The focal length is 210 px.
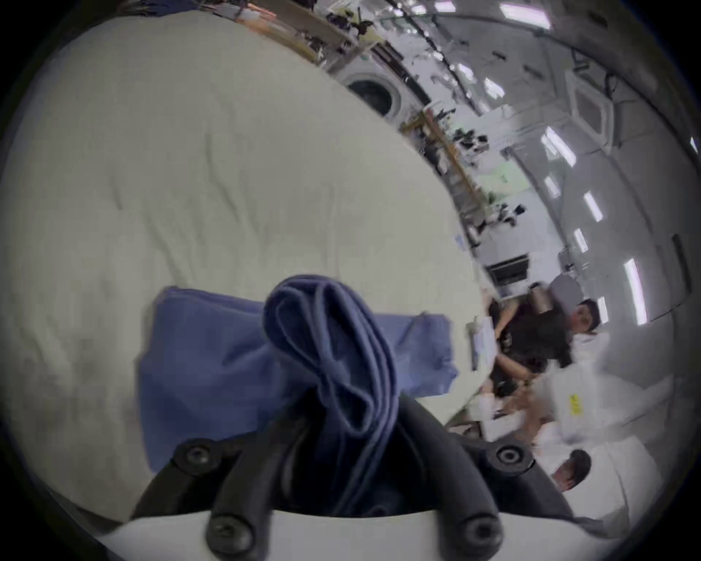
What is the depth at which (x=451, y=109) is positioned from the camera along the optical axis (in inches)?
171.62

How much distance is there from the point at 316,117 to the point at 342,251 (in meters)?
0.298

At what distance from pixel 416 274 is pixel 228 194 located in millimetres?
354

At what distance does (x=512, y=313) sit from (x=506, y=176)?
497.6 centimetres

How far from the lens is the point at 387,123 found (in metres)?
0.750

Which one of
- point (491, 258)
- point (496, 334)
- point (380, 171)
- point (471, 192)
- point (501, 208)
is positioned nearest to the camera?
point (380, 171)

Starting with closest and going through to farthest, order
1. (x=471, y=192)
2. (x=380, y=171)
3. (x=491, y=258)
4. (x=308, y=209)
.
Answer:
(x=308, y=209), (x=380, y=171), (x=471, y=192), (x=491, y=258)

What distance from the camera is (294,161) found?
0.244 m

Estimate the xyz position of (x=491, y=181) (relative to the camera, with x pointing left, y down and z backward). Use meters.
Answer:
(-3.529, -2.503, -4.069)

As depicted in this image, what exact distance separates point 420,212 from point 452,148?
4.983 feet

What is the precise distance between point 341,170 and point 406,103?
130.9 cm

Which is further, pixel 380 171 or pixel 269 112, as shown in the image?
pixel 380 171

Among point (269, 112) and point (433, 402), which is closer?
point (269, 112)

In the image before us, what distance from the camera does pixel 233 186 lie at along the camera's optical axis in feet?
0.568

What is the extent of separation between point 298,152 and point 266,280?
20.0cm

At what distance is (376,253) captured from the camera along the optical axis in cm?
31.8

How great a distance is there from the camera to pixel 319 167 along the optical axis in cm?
27.9

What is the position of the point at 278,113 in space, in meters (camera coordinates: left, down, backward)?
(0.114, -0.266, -0.247)

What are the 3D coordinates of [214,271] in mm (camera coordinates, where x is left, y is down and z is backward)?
(111, -8, -146)

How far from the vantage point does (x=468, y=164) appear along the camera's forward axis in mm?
3627

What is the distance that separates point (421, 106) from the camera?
105.1 centimetres

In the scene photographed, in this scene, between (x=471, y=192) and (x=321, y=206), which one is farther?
(x=471, y=192)

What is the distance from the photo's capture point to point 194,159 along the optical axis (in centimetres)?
14.2
